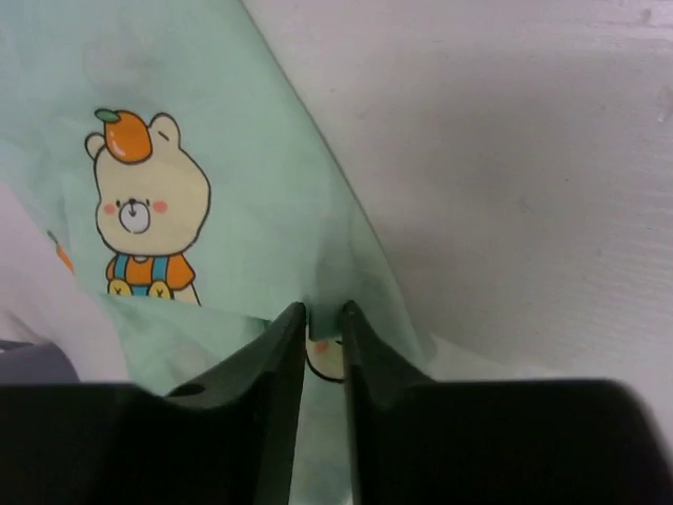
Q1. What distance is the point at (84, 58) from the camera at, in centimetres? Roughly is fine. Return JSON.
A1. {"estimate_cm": 17}

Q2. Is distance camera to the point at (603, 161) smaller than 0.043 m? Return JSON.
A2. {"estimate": false}

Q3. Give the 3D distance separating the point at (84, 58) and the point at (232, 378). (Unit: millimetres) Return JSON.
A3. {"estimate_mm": 159}

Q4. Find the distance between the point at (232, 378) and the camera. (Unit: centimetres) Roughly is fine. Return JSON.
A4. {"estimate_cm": 8}

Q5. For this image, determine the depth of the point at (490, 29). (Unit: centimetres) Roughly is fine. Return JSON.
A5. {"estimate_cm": 10}

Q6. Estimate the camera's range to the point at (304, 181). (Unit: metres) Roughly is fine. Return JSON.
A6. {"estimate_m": 0.14}

